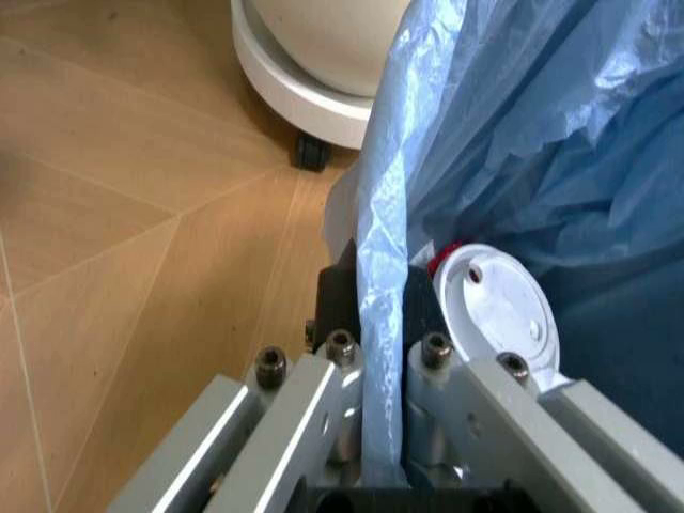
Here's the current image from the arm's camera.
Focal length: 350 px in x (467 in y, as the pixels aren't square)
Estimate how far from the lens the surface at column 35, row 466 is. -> ~34.7 centimeters.
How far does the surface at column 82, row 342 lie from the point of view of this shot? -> ~39.3 centimeters.
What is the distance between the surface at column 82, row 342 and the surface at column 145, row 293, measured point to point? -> ~7.5 centimeters.
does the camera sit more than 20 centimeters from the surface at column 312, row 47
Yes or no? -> Yes.
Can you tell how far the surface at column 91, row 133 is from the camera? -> ~48.3 centimeters.
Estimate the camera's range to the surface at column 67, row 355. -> ~38.6 centimeters.
